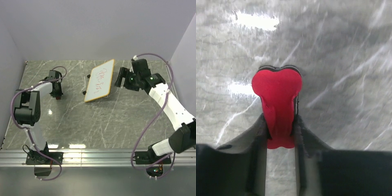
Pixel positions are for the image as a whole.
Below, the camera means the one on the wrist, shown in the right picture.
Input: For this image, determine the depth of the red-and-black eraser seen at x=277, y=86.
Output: 0.118 metres
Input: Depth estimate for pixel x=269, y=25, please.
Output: 0.124 metres
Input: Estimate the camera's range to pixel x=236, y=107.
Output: 0.148 metres
